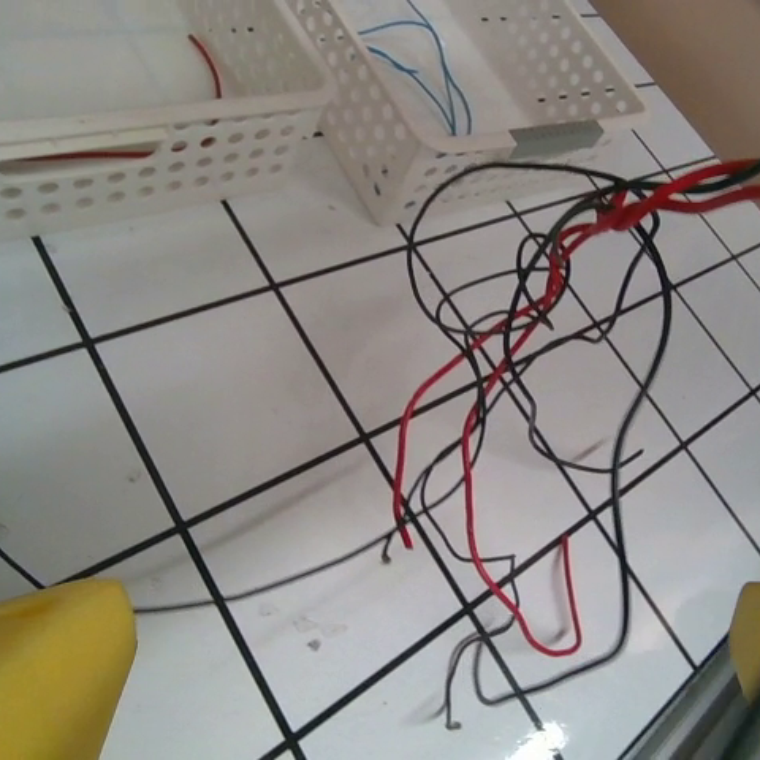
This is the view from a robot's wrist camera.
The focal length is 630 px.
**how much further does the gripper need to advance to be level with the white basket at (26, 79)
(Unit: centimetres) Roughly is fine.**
I'd say 31cm.

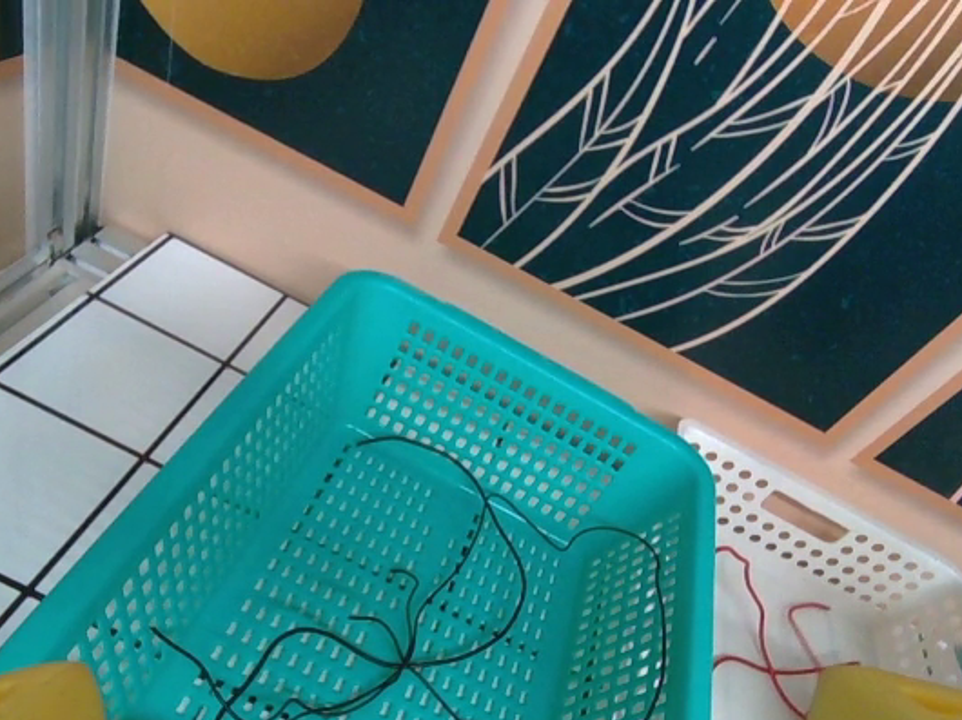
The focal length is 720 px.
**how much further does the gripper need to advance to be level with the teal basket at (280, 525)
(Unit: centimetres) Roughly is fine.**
I'd say 28cm.

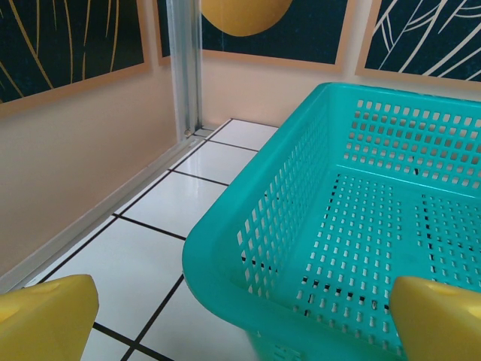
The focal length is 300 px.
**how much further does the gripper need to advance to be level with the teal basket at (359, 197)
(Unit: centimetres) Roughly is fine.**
I'd say 23cm.

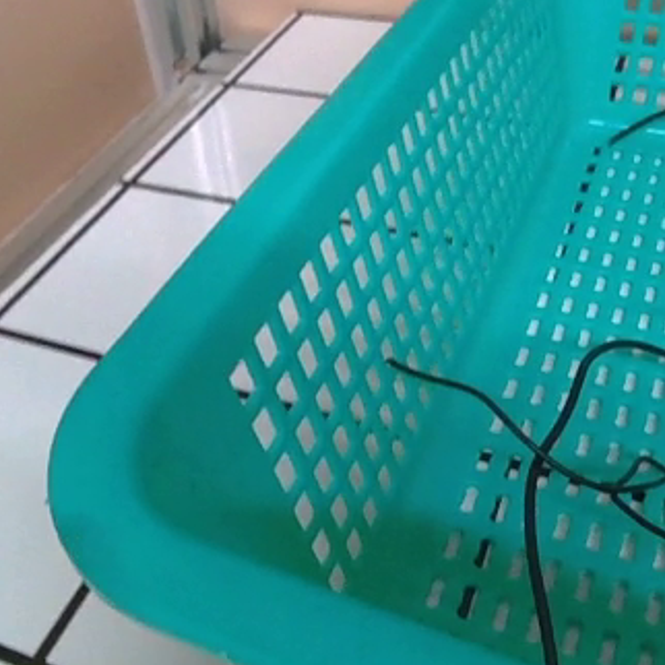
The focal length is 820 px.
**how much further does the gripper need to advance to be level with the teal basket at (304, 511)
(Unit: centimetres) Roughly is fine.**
I'd say 8cm.

